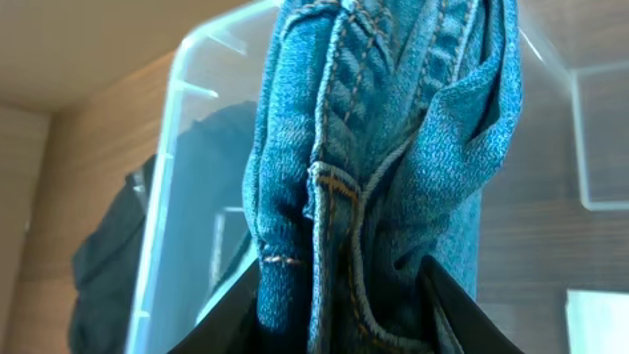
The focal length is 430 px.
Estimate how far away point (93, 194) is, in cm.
59.3
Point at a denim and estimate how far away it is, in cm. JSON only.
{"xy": [384, 104], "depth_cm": 8.6}
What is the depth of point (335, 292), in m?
0.075
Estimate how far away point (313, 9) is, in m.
0.085
